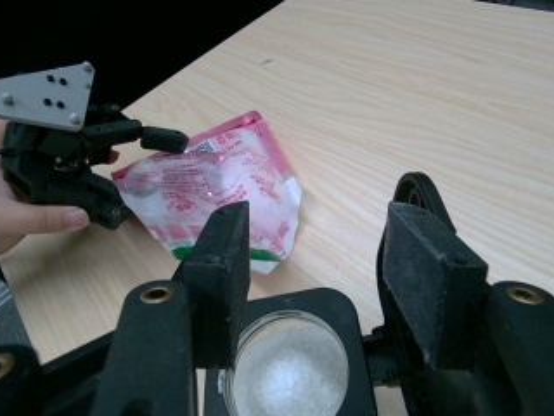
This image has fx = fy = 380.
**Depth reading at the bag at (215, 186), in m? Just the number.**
0.316

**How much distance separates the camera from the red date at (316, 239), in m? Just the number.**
not in this picture

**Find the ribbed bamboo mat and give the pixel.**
no ribbed bamboo mat visible

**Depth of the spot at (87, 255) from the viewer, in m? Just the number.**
0.359

